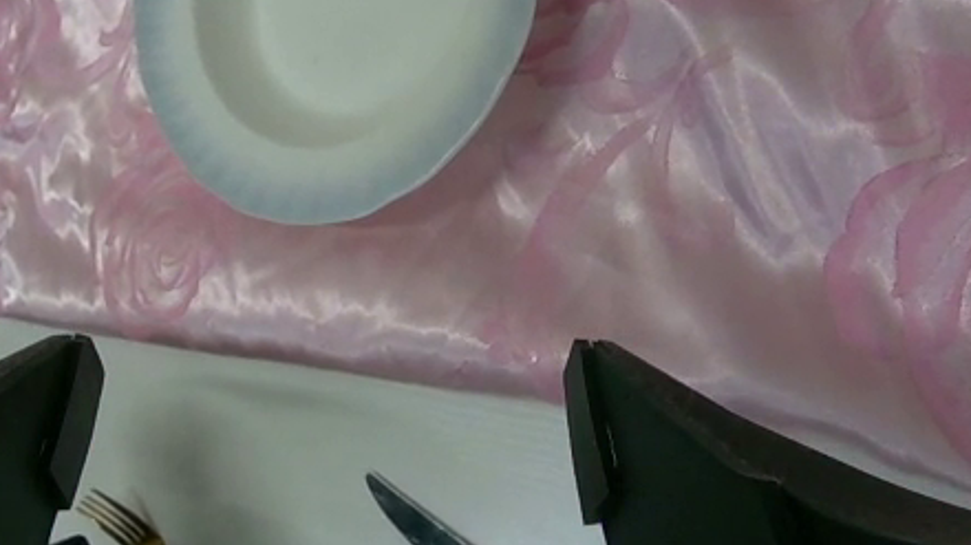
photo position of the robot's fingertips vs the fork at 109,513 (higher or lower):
higher
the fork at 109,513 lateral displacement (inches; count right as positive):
-5.2
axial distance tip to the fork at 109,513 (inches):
4.3
